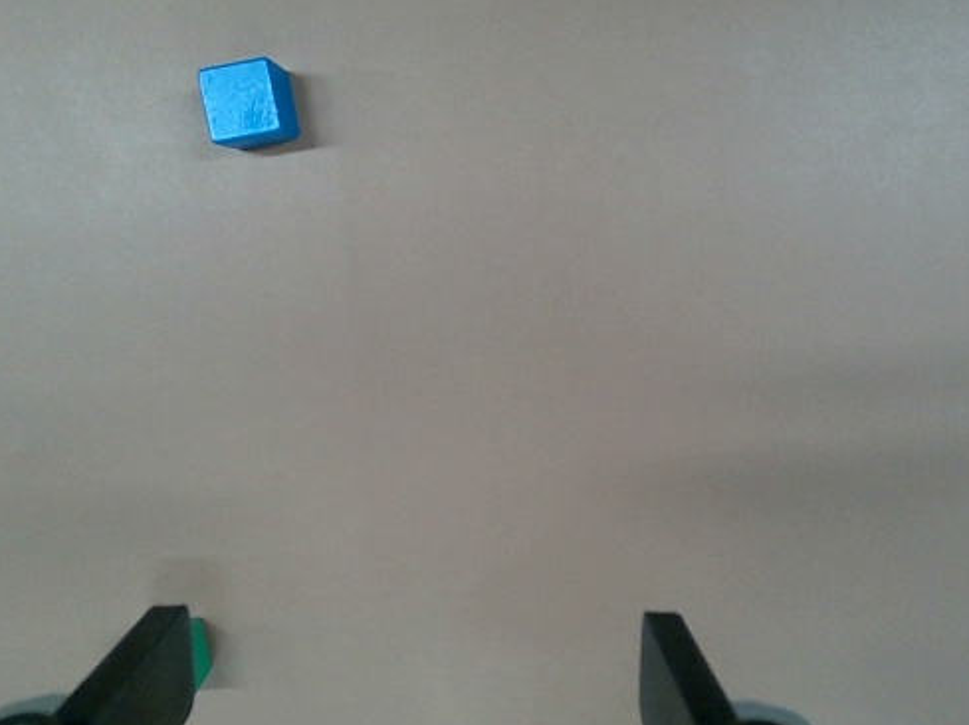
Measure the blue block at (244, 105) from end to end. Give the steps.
Physical size ≈ 6.2 cm
Edge pixels: (204, 114), (293, 96)
Apparent size = sqrt((293 - 204)^2 + (114 - 96)^2) = 91 px
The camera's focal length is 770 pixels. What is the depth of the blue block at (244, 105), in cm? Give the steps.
Depth = focal length * physical size / apparent size = 770 * 6.2 / 91 = 52.5 cm
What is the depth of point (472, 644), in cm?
62.6
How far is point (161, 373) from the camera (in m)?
0.593
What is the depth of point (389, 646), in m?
0.629
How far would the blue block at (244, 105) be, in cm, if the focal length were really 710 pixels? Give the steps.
Depth = focal length * physical size / apparent size = 710 * 6.2 / 91 = 48.4 cm
